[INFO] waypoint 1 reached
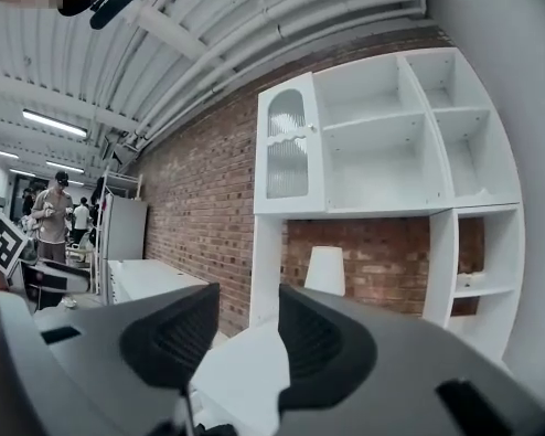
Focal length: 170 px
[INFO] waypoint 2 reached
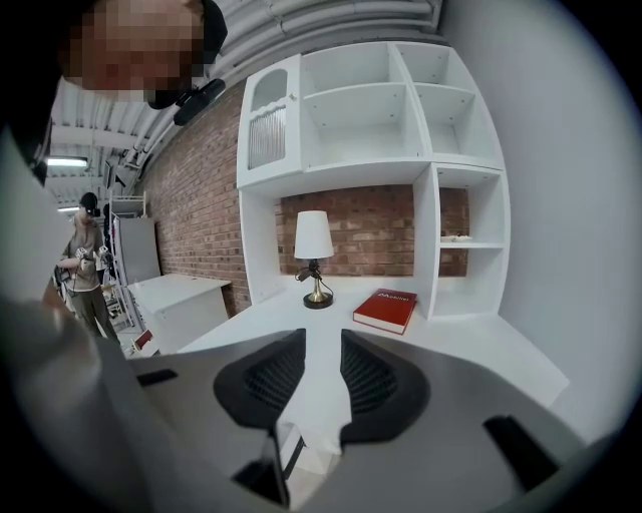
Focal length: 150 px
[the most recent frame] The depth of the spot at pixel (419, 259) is 54.5cm.
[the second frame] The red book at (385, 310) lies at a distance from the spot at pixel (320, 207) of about 58.2cm.
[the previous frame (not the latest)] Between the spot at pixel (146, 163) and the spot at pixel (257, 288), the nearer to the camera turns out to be the spot at pixel (257, 288).
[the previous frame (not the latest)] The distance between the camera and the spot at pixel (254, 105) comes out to 120.0cm.
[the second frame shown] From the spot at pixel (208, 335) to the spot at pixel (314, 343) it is 35.9cm.
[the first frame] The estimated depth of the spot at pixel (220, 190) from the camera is 129.8cm.
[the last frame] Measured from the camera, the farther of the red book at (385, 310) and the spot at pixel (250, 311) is the spot at pixel (250, 311).
